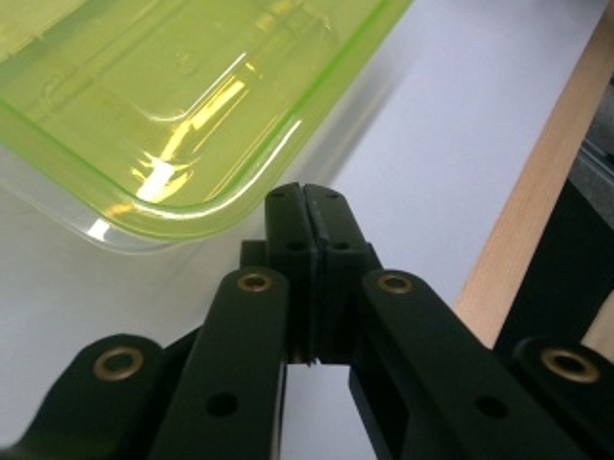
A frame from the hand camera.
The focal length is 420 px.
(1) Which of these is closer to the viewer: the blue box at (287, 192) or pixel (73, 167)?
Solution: Not visible
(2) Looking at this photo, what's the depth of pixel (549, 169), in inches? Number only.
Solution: 8.7
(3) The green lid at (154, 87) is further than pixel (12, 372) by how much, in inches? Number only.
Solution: 1.8
